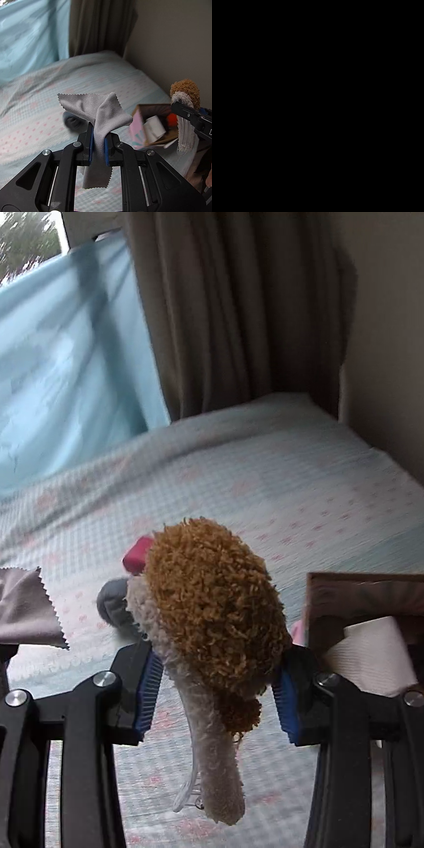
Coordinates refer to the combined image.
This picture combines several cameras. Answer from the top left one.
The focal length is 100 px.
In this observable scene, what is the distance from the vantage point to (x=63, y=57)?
32.14 inches

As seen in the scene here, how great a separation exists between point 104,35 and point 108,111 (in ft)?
2.841

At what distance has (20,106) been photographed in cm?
43.3

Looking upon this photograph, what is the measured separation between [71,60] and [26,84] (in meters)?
0.369

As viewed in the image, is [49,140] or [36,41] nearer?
[49,140]

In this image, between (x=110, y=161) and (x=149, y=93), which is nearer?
(x=110, y=161)

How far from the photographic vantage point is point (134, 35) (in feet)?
2.481

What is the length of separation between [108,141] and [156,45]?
878mm

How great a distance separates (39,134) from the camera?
384 mm

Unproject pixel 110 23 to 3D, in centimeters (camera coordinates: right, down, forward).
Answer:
(5.9, -73.9, 68.7)

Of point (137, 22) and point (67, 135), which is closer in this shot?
point (67, 135)

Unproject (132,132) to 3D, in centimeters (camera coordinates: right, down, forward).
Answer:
(12.4, 12.5, 45.4)

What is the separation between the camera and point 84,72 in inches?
26.05

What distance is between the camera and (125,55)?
96.8 cm

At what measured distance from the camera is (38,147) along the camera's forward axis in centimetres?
34.3

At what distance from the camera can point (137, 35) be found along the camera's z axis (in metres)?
0.738

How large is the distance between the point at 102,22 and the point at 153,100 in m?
0.733
